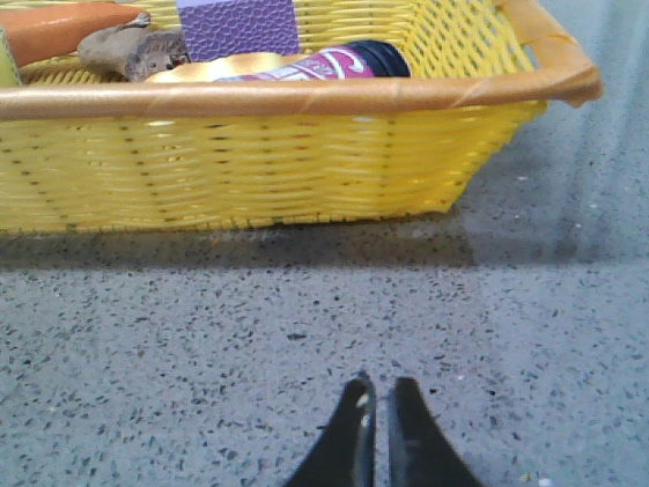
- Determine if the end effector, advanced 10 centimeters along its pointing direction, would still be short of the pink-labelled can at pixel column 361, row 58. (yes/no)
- yes
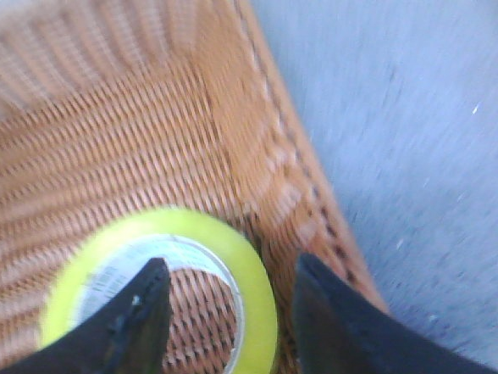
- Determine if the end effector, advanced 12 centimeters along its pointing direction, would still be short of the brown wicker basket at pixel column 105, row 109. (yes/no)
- yes
